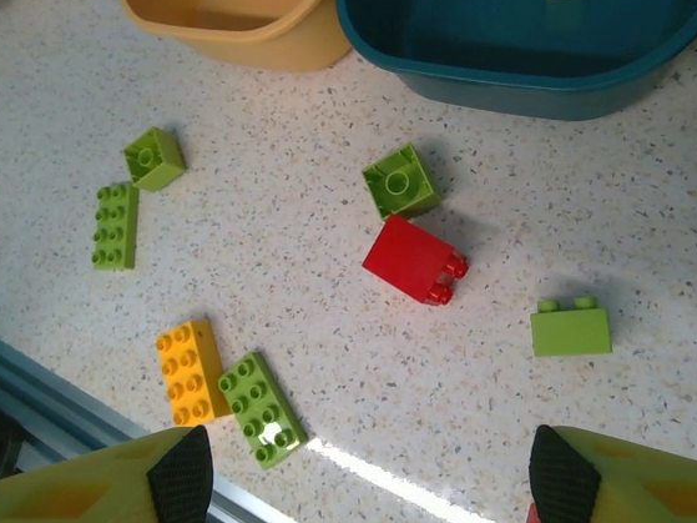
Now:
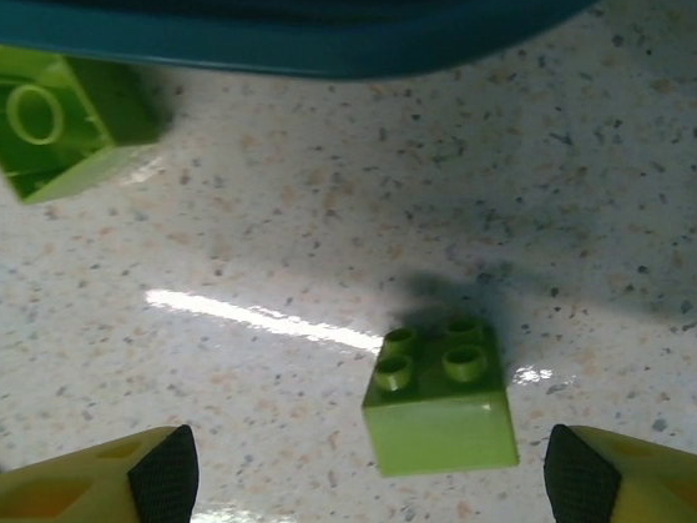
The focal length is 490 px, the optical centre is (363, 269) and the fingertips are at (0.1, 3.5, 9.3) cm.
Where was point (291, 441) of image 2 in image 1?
[469, 374]
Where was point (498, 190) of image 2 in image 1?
[608, 236]
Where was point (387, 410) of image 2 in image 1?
[543, 315]
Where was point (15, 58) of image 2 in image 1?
[393, 161]
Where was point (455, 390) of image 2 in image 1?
[580, 308]
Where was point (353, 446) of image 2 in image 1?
[508, 381]
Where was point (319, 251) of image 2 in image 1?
[508, 260]
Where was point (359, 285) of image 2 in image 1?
[527, 280]
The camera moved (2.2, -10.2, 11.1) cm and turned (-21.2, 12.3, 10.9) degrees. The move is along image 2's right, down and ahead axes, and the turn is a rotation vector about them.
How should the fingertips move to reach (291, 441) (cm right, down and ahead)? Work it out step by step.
Match in image 1: (469, 374)
Lens distortion: small
Without the rotation = (469, 374) rotated by (21.2, -12.3, -10.9) degrees = (362, 179)
Shift in y = 179 − 441 = -262 px
Pixels from centre = 179 − 269 = -90 px
Depth = (focal length × move down − pixels from centre × move ahead) ÷ shift = (490 × (-10.2) − (-90) × 11.1) ÷ (-262) = (-4998 − (-999)) ÷ (-262) = -3999 ÷ (-262) = 15.3 cm
Right of the camera = (x − centre x) × depth ÷ focal length = (291 − 363) × 15.3 ÷ 490 = -2.2 cm
Down from the camera = (y − centre y) × depth ÷ focal length = (441 − 269) × 15.3 ÷ 490 = 5.4 cm
From the fingertips = (right, down, depth) − fingertips = (-2.2, 5.4, 15.3) − (0.1, 3.5, 9.3) = (-2.3, 1.9, 6.0) cm
If I closed now, would that point be between the fingertips? no
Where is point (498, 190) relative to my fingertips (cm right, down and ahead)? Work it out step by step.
Match in image 1: (608, 236)
Lens distortion: small
Without the rotation = (608, 236) rotated by (21.2, -12.3, -10.9) degrees = (478, 12)
Shift in y = 12 − 190 = -178 px
Pixels from centre = 12 − 269 = -257 px
Depth = (focal length × move down − pixels from centre × move ahead) ÷ shift = (490 × (-10.2) − (-257) × 11.1) ÷ (-178) = (-4998 − (-2852.7)) ÷ (-178) = -2145.3 ÷ (-178) = 12.1 cm
Right of the camera = (x − centre x) × depth ÷ focal length = (498 − 363) × 12.1 ÷ 490 = 3.3 cm
Down from the camera = (y − centre y) × depth ÷ focal length = (190 − 269) × 12.1 ÷ 490 = -2.0 cm
From the fingertips = (right, down, depth) − fingertips = (3.3, -2.0, 12.1) − (0.1, 3.5, 9.3) = (3.2, -5.5, 2.8) cm
If I closed now, would that point be between the fingertips? no
